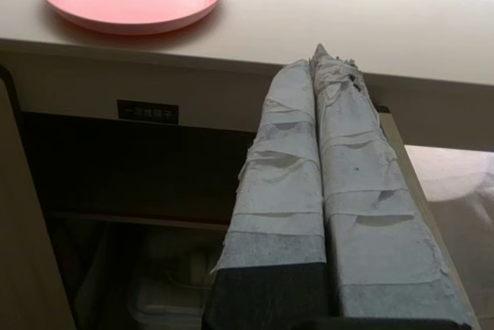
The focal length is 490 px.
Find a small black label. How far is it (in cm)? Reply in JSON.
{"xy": [147, 112], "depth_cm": 52.8}
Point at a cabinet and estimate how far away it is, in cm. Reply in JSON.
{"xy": [141, 181], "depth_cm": 84.7}
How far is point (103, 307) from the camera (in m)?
0.948
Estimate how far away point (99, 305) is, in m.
0.930
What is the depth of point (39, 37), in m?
0.466
